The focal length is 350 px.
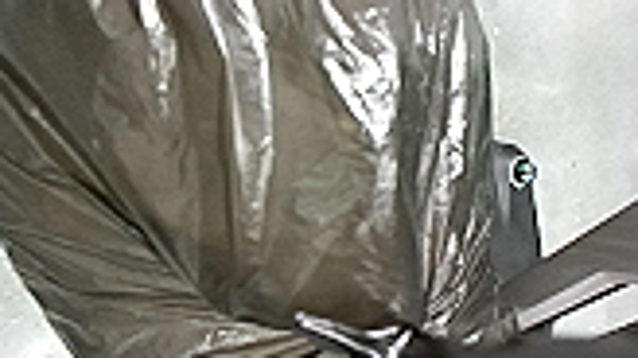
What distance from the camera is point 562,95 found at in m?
1.234

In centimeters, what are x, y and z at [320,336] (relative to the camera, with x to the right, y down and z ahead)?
(0.1, 6.1, 13.7)

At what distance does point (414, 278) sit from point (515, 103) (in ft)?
3.796

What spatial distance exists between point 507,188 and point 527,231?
0.086 metres

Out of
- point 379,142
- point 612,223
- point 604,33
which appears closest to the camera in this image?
point 379,142

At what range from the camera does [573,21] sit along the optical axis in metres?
1.275

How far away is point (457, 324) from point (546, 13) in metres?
1.400

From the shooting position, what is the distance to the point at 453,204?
0.145 metres

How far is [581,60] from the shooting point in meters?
1.298

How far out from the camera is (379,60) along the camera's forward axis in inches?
5.26

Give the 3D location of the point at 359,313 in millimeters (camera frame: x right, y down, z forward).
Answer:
(16, 51, 134)

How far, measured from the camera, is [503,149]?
59.0 centimetres

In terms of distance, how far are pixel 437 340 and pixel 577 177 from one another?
1474 mm

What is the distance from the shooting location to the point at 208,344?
0.162 meters

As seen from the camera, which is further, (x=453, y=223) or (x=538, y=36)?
(x=538, y=36)

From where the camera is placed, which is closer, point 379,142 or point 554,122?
point 379,142

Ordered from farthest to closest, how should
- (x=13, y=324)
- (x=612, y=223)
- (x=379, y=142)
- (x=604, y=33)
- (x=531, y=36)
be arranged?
(x=604, y=33) > (x=531, y=36) > (x=13, y=324) > (x=612, y=223) > (x=379, y=142)

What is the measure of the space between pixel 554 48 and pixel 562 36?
7.4 cm

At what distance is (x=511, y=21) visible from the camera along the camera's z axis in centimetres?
108.9

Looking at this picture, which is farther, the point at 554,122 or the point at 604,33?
the point at 604,33

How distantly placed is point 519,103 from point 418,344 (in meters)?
1.185

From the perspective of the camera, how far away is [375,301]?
133mm

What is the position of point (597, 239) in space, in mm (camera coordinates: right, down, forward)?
(207, 45, 260)
